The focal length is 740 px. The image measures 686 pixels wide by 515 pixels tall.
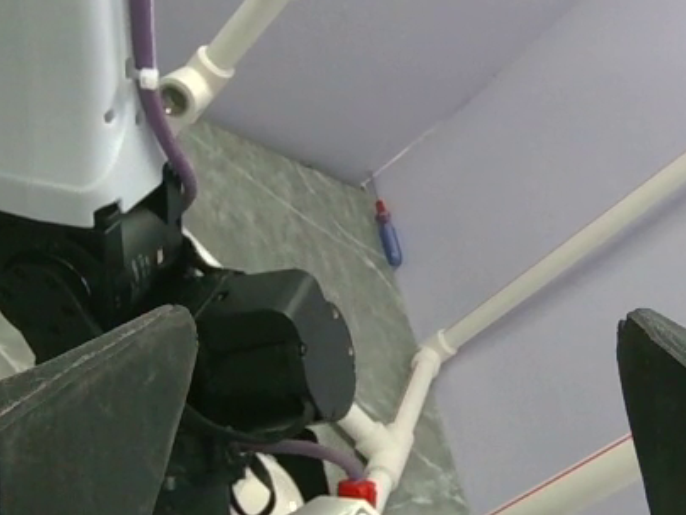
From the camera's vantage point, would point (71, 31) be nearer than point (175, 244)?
Yes

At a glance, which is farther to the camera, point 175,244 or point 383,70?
point 383,70

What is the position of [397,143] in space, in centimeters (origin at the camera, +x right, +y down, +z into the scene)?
(7.7, -15.9, 101.7)

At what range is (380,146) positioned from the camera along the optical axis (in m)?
1.02

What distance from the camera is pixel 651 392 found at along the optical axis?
12.2cm

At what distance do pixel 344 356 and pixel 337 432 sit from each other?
1.245 ft

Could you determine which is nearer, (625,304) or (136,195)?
(136,195)

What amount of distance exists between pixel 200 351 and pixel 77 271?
6.2 centimetres

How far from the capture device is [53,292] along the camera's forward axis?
12.55 inches

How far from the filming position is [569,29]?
2.895 ft

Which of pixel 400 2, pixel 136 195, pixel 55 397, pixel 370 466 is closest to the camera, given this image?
pixel 55 397

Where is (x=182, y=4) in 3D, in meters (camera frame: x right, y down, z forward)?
(-0.162, -0.258, 0.764)

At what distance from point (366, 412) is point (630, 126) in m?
0.42

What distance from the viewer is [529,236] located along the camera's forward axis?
84.0cm

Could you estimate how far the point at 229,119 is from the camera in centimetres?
90.6

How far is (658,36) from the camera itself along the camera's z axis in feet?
2.58

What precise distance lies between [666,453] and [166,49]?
77.4cm

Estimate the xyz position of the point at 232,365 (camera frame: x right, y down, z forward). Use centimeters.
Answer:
(-4.8, 4.7, 33.6)

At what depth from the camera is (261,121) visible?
922 millimetres

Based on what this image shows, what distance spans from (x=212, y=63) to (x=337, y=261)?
1.139 feet

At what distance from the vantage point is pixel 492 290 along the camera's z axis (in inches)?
33.76

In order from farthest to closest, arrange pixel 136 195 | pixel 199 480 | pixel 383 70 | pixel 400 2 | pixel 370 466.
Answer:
pixel 383 70
pixel 400 2
pixel 370 466
pixel 199 480
pixel 136 195

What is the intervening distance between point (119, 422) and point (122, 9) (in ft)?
0.67
